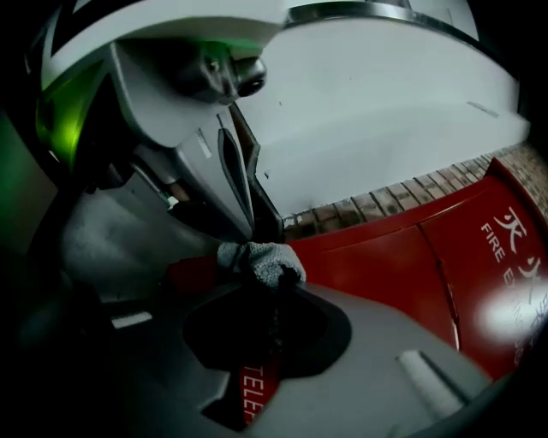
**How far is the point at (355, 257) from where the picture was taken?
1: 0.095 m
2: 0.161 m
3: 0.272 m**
1: 0.095 m

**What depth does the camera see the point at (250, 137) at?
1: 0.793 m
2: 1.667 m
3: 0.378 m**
3: 0.378 m

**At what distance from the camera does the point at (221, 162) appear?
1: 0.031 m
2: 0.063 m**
2: 0.063 m

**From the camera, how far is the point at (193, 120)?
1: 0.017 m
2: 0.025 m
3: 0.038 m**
3: 0.038 m

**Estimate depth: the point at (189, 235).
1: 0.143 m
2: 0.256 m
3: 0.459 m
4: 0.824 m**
2: 0.256 m

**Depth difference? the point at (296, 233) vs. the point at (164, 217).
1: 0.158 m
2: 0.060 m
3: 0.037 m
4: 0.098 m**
1: 0.158 m

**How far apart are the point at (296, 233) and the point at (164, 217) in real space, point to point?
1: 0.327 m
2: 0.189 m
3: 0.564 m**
1: 0.327 m

